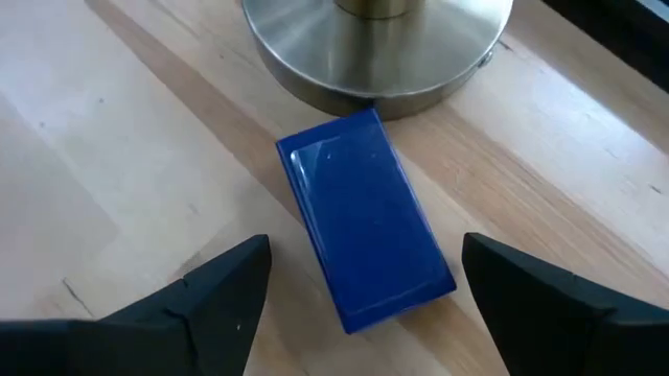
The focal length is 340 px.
Operator: the metal stand at (x=359, y=53) less than 2.5 cm from the end effector fingertips
[A] Yes
[B] No
Robot: [B] No
